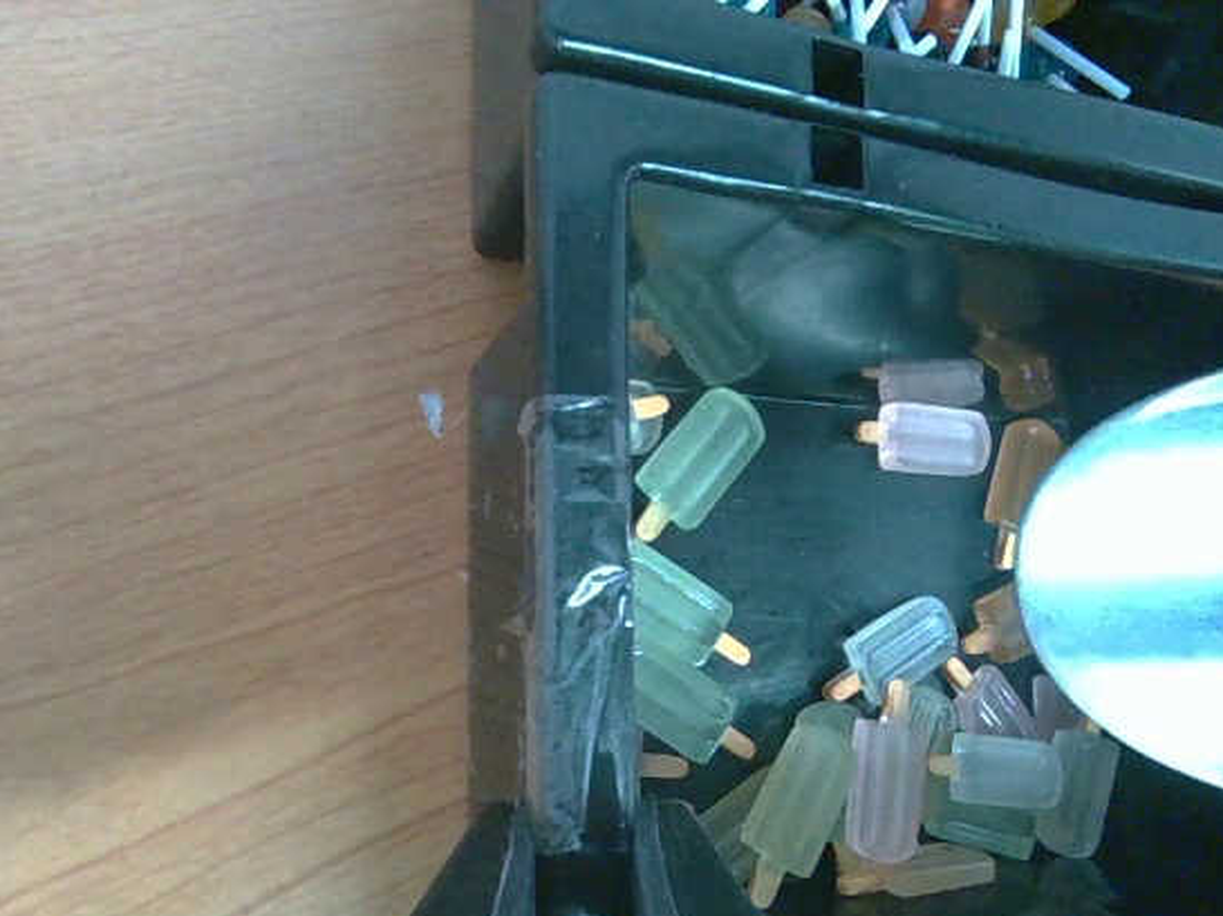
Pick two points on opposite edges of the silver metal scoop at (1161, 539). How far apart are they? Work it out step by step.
Actual size ≈ 5.4 cm
Endpoints: (1161, 395), (1161, 760)
Size in pixels = 760 - 395 = 365 px
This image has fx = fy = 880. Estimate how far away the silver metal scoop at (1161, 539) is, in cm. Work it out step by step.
Distance = focal length · actual size / size in pixels = 880 · 5.4 / 365 = 13.0 cm
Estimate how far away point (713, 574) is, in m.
0.174
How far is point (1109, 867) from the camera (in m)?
0.187
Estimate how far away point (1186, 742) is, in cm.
12.1
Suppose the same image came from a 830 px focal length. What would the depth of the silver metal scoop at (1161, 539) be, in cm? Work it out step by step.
Distance = focal length · actual size / size in pixels = 830 · 5.4 / 365 = 12.3 cm
